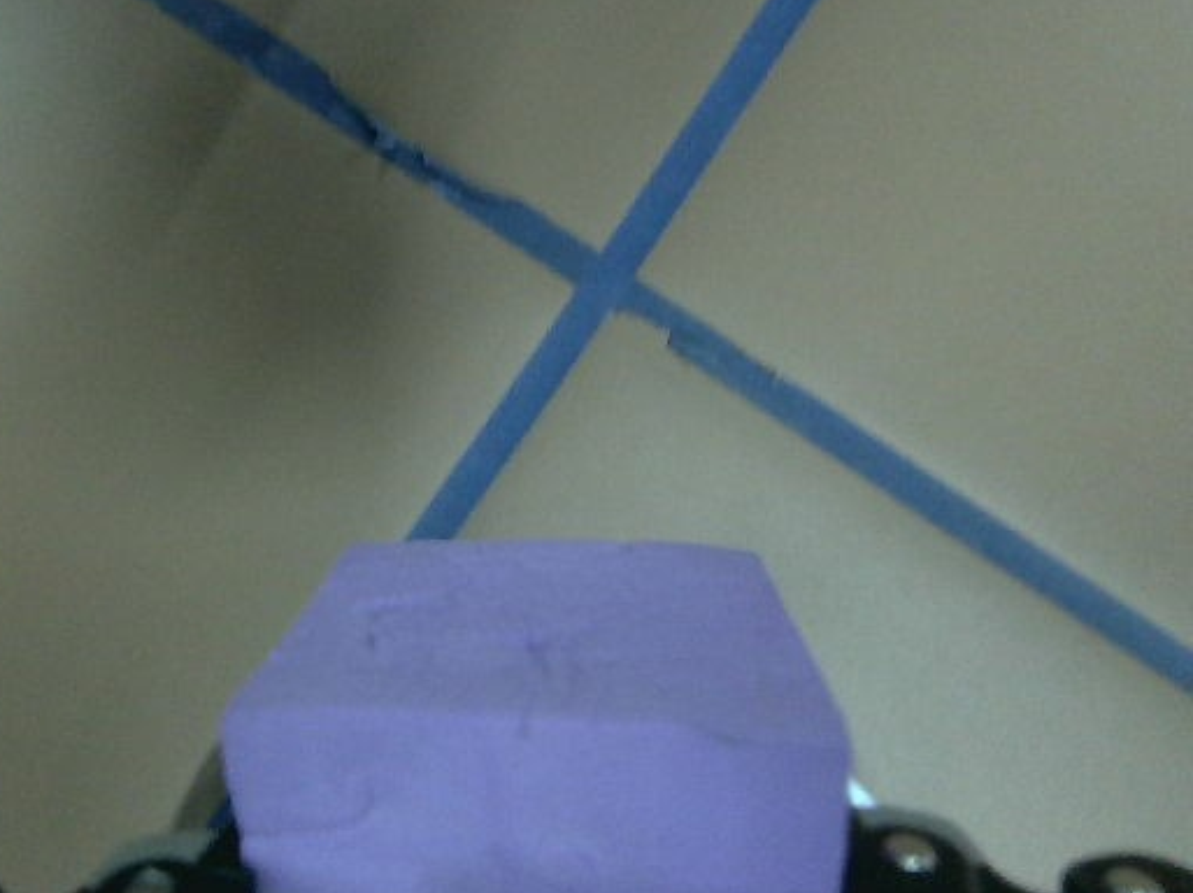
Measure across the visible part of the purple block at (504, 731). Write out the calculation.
Actual size ≈ 6.4 cm
Edge pixels: (224, 731), (845, 731)
Apparent size = 845 - 224 = 621 px
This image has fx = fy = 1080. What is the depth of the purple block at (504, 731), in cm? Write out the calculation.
Depth = focal length × actual size / apparent size = 1080 × 6.4 / 621 = 11.1 cm
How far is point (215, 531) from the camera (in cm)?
26.1
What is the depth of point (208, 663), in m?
0.265
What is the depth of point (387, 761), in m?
0.114
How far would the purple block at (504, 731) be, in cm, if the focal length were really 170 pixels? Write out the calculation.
Depth = focal length × actual size / apparent size = 170 × 6.4 / 621 = 1.8 cm
